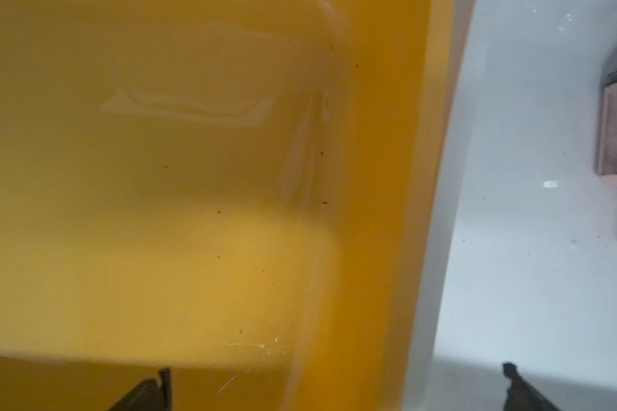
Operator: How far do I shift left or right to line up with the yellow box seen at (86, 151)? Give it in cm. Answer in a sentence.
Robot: To line the gripper up with the yellow box seen at (86, 151), it needs to move 10.5 cm to the left.
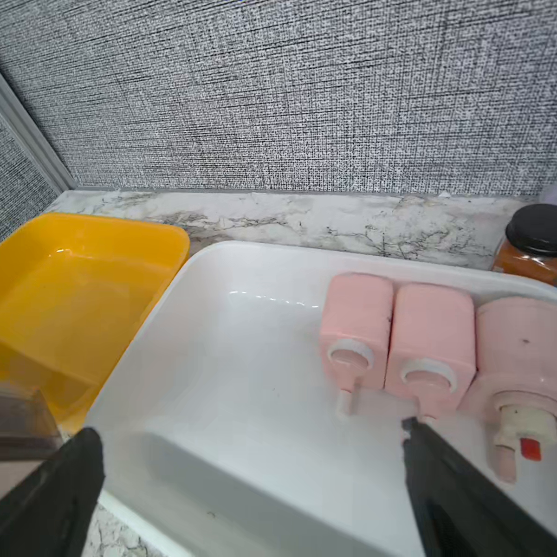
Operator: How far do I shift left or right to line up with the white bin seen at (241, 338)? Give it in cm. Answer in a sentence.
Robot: To line the gripper up with the white bin seen at (241, 338), it needs to move 1.4 cm to the left.
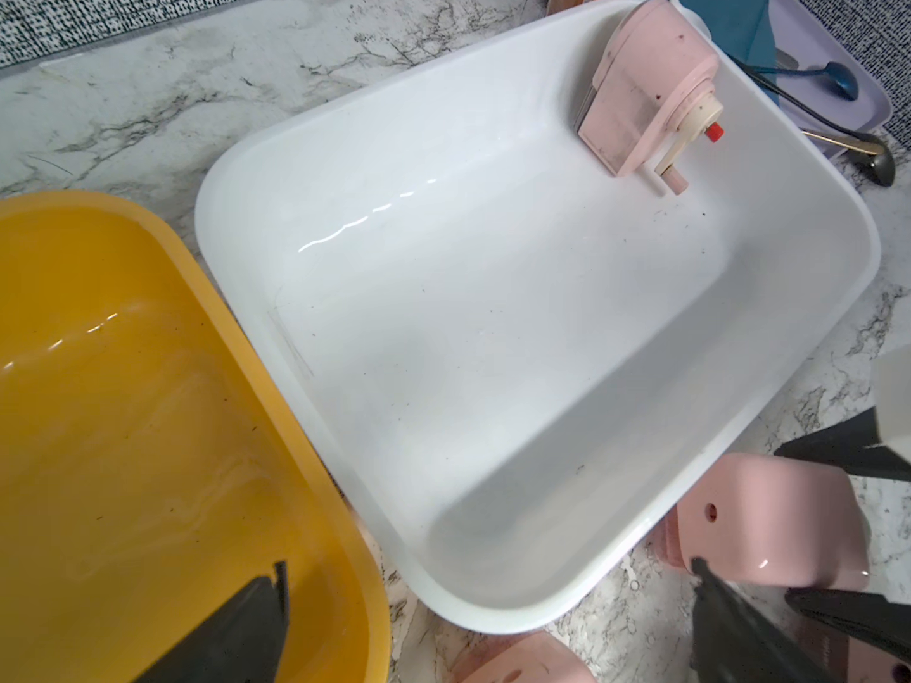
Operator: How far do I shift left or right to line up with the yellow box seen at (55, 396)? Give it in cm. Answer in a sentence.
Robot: To line the gripper up with the yellow box seen at (55, 396), it needs to move 21.0 cm to the left.
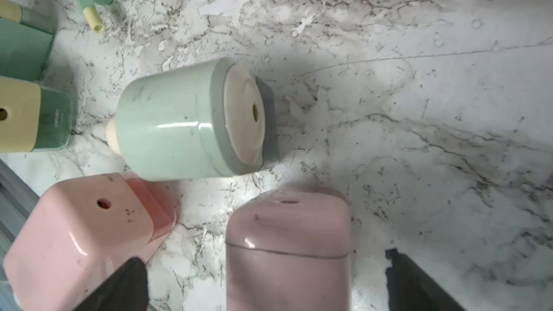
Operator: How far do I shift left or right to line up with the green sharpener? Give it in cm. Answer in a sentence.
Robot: To line the gripper up with the green sharpener, it needs to move 3.5 cm to the left.
